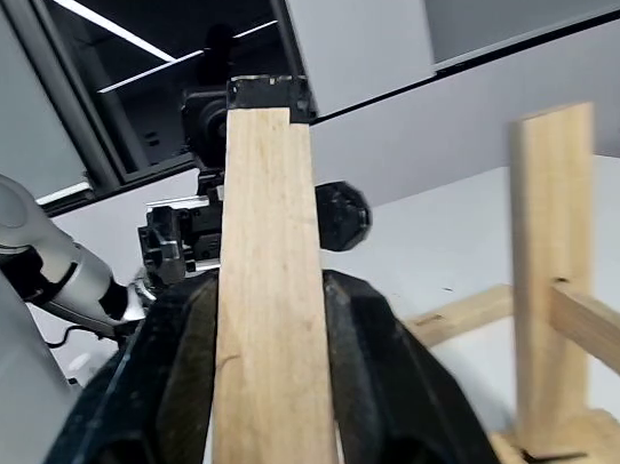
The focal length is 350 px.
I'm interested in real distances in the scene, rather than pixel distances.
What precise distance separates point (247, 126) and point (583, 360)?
228mm

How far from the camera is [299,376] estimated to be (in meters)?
0.078

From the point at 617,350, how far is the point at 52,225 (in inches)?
17.74

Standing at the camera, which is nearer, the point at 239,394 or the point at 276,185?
the point at 239,394

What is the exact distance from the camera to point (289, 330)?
0.084 meters

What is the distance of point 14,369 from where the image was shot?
228mm

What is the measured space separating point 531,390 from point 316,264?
20.2 cm

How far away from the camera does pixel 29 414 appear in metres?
0.226

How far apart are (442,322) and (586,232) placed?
213 millimetres

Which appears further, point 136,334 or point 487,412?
point 487,412

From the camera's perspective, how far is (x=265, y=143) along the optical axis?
0.118 meters

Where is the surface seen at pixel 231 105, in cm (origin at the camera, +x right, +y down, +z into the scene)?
(-2.8, -4.5, 12.7)

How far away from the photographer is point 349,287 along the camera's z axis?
8.3 centimetres

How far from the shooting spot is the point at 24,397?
228 mm

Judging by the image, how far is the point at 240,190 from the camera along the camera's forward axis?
108 millimetres

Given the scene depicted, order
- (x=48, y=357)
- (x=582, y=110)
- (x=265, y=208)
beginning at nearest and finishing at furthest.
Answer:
(x=265, y=208) → (x=582, y=110) → (x=48, y=357)

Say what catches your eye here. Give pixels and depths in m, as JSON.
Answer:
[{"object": "standing leg", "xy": [553, 263], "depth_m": 0.199}, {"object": "held leg", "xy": [267, 342], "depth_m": 0.082}]

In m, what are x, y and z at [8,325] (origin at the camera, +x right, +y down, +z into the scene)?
(-0.223, 0.069, 0.237)
